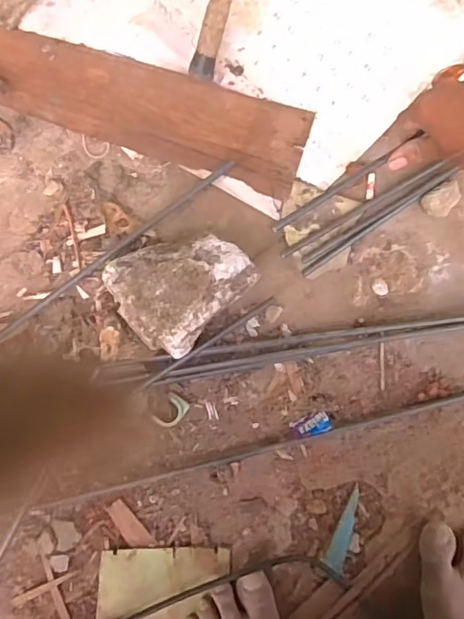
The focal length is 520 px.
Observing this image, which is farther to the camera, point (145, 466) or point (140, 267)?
point (145, 466)

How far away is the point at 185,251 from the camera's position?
1.641ft

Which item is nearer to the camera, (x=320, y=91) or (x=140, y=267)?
(x=140, y=267)

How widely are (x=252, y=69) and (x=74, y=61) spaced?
0.202 meters

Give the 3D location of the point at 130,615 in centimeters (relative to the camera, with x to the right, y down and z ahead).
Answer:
(-9.9, 29.8, 52.0)

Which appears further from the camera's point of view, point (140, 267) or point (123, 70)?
point (123, 70)

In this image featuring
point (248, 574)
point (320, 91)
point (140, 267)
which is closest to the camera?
point (140, 267)

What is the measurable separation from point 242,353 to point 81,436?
0.187 metres

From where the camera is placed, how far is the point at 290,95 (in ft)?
1.926

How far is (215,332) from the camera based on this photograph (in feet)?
1.799

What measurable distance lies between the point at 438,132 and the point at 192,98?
274mm

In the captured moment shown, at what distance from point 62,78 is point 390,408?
51.2 centimetres

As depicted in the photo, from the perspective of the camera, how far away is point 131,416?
0.546 metres

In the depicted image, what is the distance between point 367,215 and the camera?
57.9cm

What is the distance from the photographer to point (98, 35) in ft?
1.895

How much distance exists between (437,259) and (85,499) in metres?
0.455

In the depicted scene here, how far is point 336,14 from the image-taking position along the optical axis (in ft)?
1.927

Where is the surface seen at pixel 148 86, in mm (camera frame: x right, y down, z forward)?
(-93, -250, 570)

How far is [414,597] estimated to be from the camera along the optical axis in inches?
21.75

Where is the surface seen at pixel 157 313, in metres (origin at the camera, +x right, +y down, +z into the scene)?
(-0.068, 0.003, 0.475)

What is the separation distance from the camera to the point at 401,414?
557 millimetres

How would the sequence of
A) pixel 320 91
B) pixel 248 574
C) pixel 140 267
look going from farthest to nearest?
1. pixel 320 91
2. pixel 248 574
3. pixel 140 267

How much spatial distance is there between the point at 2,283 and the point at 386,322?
1.360 ft
